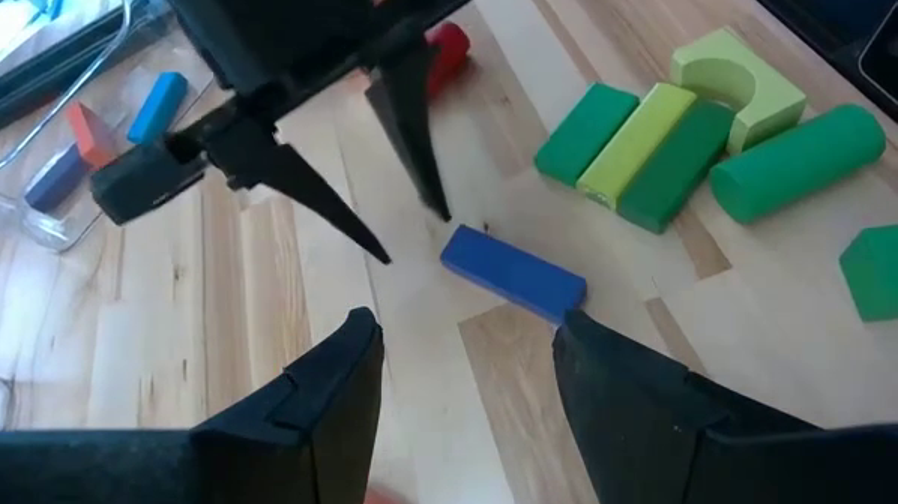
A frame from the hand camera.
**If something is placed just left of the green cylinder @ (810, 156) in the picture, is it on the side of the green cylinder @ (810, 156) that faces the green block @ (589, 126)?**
yes

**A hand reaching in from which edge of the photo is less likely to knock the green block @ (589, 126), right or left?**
left

